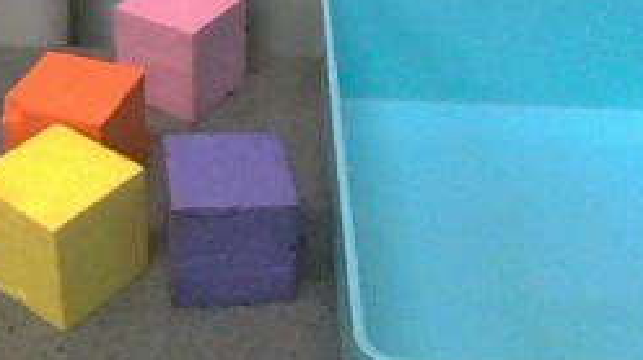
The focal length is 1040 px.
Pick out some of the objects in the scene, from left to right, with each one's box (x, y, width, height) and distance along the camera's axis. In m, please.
1. orange cube: [3, 52, 145, 111]; 0.541 m
2. purple cube: [163, 132, 138, 174]; 0.473 m

